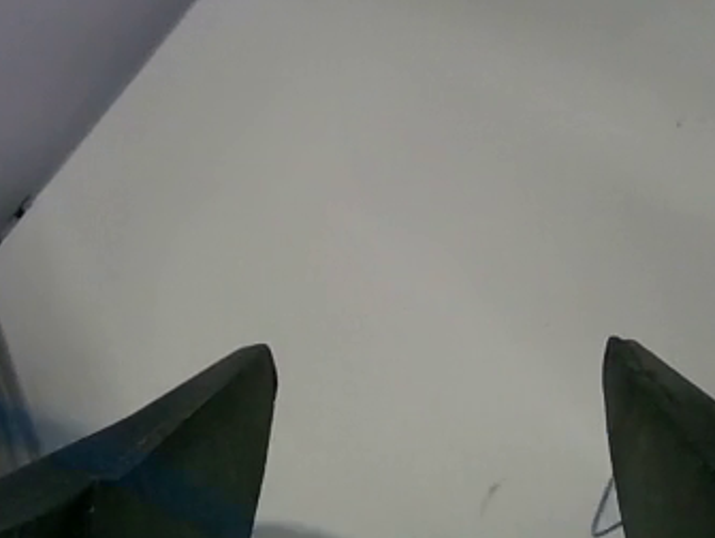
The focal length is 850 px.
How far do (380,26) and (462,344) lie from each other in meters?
0.206

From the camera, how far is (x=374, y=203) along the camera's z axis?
414 mm

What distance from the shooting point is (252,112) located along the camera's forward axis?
51.2cm

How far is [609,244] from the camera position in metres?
0.321

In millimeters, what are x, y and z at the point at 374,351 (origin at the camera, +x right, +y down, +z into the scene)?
(8, 36, 377)

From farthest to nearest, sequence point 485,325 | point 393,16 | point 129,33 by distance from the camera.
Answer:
1. point 129,33
2. point 393,16
3. point 485,325

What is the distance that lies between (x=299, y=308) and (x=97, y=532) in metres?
0.335

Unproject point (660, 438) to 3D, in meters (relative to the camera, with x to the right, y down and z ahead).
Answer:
(0.039, 0.022, 0.105)

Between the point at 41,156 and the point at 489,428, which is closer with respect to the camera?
the point at 489,428

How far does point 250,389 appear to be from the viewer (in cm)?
13.6

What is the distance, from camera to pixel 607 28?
363 mm

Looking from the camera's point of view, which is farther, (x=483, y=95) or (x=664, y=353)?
(x=483, y=95)

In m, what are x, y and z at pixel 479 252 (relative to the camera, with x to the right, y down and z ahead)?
(0.053, -0.007, 0.361)

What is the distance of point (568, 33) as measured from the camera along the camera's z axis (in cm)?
37.7

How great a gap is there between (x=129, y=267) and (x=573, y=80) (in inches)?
11.63

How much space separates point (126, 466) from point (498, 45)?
0.347m

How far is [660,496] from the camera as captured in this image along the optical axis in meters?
0.105

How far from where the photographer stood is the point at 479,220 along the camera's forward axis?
368 mm

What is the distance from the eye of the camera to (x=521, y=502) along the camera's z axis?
30.3 centimetres

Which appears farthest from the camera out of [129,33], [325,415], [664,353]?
[129,33]

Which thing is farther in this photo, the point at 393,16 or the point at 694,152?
the point at 393,16

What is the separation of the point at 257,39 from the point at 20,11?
20.1 centimetres

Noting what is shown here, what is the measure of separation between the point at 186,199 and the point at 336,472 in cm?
22.1
